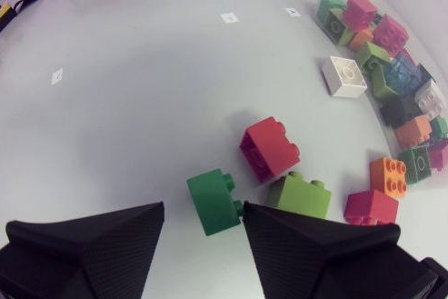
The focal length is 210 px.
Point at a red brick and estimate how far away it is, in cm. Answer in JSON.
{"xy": [270, 148], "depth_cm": 11.1}
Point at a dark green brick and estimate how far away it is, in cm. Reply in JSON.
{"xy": [214, 202], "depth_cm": 11.5}
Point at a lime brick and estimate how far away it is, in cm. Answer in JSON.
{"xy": [299, 194], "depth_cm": 10.3}
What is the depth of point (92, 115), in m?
0.16
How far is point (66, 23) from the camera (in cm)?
20.5
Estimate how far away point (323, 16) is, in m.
0.17
